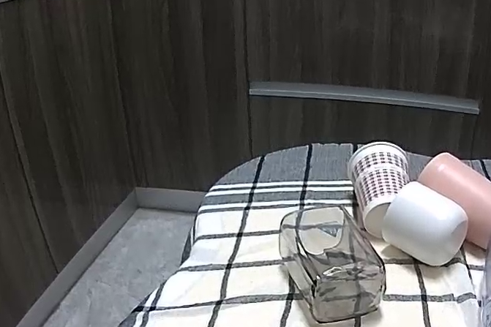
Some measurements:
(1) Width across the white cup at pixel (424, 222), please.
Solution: 8 centimetres
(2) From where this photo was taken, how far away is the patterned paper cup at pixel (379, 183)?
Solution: 46 centimetres
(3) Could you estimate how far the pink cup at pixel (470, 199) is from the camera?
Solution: 43 centimetres
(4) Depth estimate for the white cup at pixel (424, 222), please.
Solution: 40 centimetres
